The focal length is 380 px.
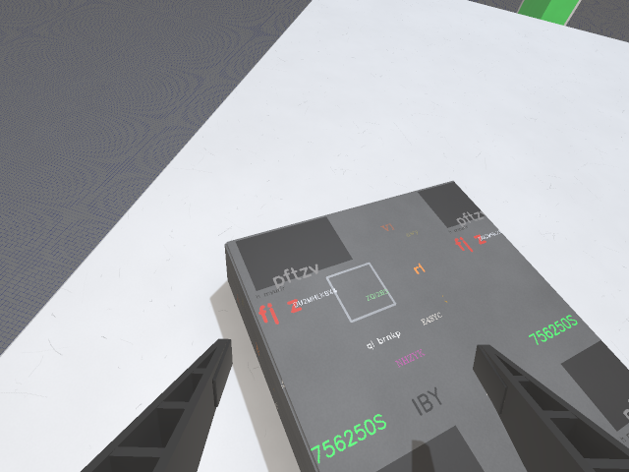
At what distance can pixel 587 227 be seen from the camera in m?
0.273

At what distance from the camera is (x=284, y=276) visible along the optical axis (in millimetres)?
172

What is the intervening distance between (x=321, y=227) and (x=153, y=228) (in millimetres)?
101

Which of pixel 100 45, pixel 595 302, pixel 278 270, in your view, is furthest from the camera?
pixel 100 45

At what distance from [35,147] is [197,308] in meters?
1.250

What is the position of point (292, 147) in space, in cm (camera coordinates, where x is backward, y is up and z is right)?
(-28.3, 6.6, -1.7)

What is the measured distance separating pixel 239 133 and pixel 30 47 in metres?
1.691

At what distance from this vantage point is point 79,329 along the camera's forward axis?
0.178 m

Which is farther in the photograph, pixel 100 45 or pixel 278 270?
pixel 100 45

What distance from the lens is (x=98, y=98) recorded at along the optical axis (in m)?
1.313

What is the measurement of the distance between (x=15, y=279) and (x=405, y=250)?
0.997 m

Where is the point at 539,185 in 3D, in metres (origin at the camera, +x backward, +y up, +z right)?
(-0.296, 0.040, 0.177)

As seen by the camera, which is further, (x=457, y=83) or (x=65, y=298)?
(x=457, y=83)

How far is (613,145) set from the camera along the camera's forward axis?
35.0 centimetres

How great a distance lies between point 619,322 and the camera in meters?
0.224

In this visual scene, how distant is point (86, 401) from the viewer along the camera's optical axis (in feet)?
0.524

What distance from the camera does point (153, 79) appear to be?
4.699 ft

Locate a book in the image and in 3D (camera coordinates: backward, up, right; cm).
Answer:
[408,334], at (-16.2, -4.3, 4.1)
